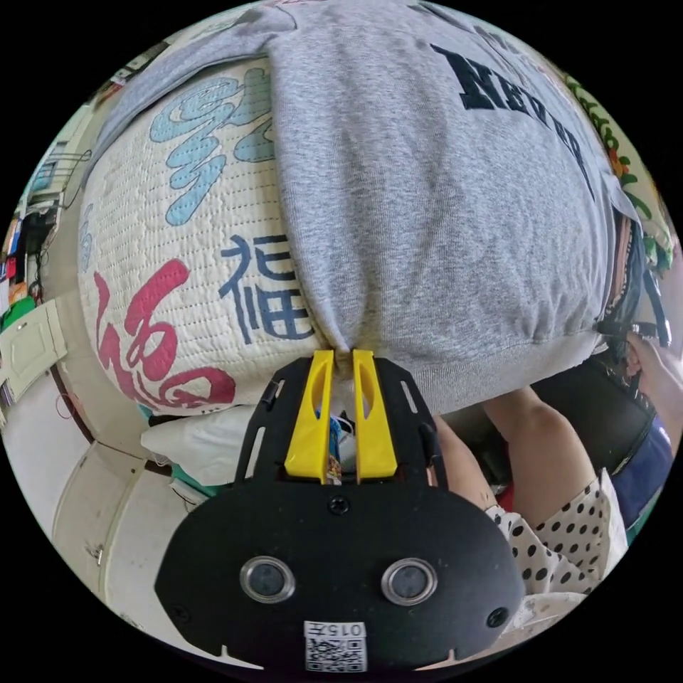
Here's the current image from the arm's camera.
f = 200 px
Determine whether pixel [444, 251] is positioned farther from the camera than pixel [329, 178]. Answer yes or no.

yes

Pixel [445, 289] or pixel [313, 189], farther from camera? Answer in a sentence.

Pixel [445, 289] is the more distant one.

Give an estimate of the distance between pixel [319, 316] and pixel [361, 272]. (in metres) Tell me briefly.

Around 0.053 m.

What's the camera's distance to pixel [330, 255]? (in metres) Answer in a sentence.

Pixel [330, 255] sits about 0.158 m away.

